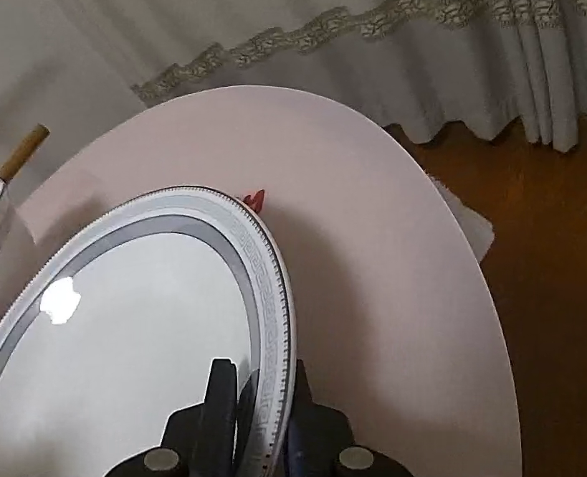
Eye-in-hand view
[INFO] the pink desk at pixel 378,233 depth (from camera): 145 millimetres
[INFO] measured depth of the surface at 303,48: 1022 millimetres
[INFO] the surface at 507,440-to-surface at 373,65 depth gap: 882 millimetres
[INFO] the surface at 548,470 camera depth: 511 millimetres
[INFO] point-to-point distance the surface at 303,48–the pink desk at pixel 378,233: 994 millimetres
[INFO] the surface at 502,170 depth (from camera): 907 millimetres
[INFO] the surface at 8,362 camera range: 179 millimetres
